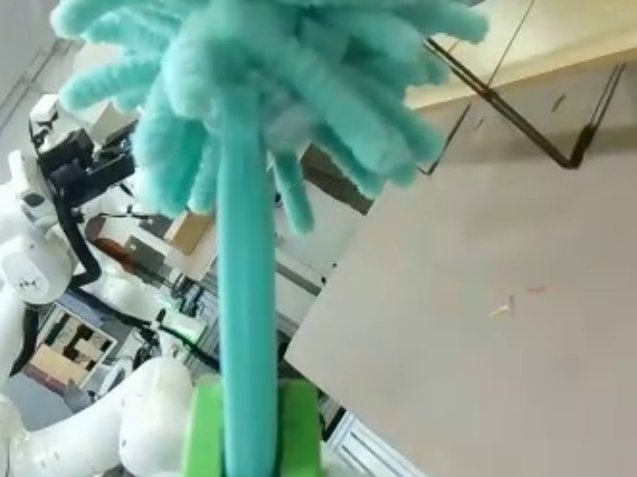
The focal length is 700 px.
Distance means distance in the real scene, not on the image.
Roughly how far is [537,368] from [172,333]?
2.02 meters

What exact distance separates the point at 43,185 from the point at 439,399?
567 mm

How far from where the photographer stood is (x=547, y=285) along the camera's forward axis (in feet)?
2.53

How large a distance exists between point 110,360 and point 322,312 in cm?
237.1

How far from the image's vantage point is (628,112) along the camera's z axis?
2.633ft

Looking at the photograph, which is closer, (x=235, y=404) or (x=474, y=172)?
(x=235, y=404)

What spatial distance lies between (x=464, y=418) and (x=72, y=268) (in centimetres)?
56.8

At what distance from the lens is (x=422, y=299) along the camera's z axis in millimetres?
1015

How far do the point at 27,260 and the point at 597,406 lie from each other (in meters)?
0.72

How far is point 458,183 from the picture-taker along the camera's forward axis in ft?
3.67

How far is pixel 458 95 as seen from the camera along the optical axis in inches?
34.64

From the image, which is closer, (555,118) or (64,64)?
(555,118)

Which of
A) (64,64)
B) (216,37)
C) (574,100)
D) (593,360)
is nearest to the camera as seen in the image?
(216,37)

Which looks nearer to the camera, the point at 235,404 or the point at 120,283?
the point at 235,404

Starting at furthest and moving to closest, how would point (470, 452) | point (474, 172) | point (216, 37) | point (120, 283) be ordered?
point (120, 283) > point (474, 172) > point (470, 452) > point (216, 37)

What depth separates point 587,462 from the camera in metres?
0.57

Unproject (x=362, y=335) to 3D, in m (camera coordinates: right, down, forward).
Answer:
(0.072, 0.156, 1.113)

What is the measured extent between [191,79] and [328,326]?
1.16 metres

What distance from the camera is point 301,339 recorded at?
1.32 metres

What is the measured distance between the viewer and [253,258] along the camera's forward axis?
0.404ft

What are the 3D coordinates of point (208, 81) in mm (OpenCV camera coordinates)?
(-18, -26, 110)

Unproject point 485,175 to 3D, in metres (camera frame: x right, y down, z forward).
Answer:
(0.259, -0.095, 1.052)

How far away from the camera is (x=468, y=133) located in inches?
46.61
